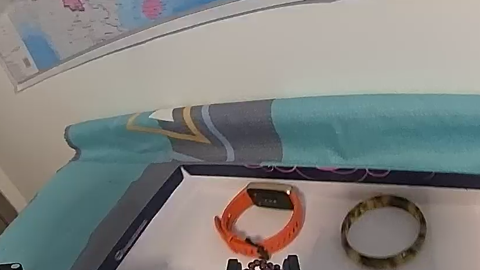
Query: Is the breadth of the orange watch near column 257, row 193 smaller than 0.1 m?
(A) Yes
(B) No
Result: A
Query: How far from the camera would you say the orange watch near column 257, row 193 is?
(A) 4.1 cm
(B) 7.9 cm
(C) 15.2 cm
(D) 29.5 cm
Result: D
